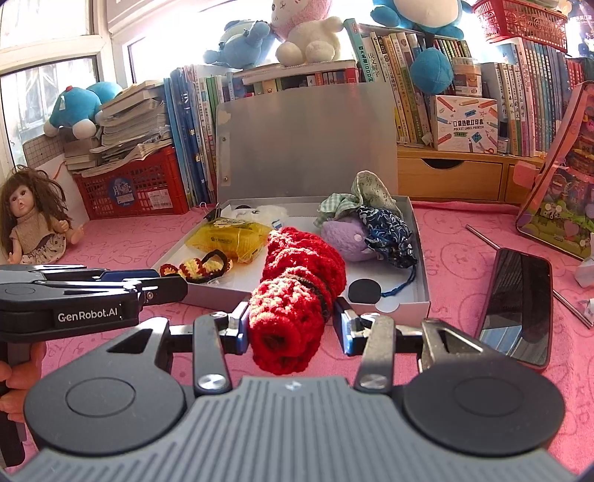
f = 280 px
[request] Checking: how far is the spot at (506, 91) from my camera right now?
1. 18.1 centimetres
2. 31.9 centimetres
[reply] 2
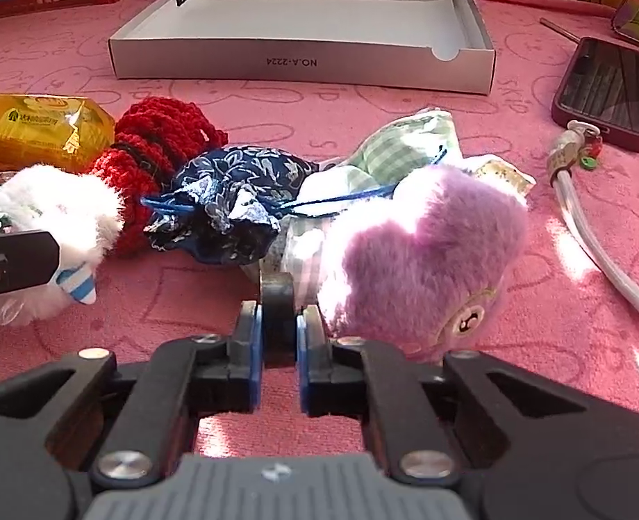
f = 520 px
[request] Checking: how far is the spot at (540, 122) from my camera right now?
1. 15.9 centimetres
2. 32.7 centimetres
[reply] 2
